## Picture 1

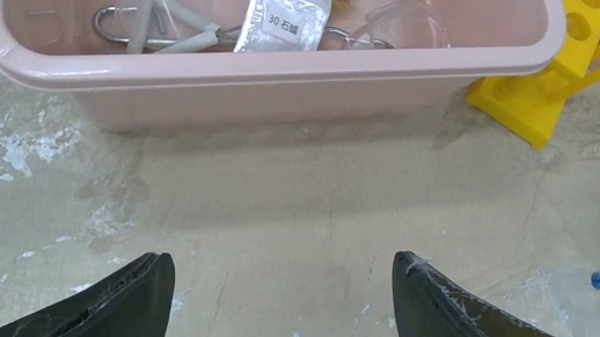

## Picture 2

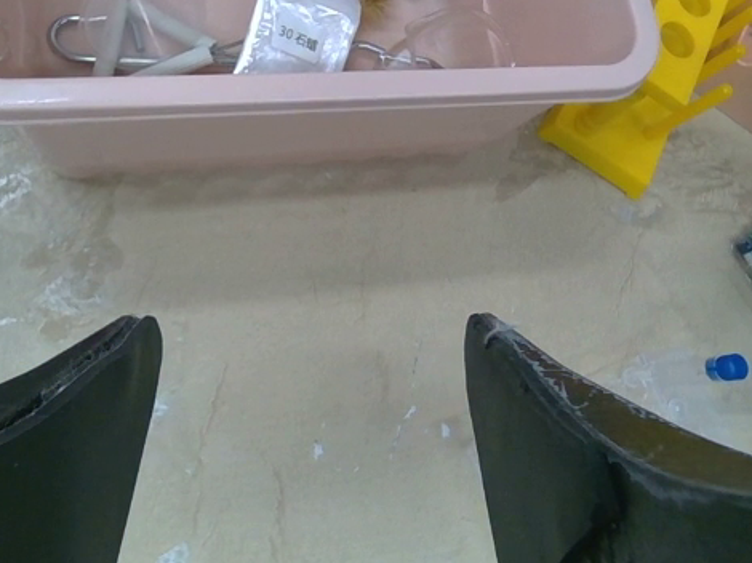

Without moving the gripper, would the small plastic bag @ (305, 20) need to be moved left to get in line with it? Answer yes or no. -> No.
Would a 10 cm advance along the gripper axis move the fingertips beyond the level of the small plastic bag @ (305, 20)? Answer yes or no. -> No.
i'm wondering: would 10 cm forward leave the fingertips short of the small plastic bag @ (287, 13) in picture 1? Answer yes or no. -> Yes.
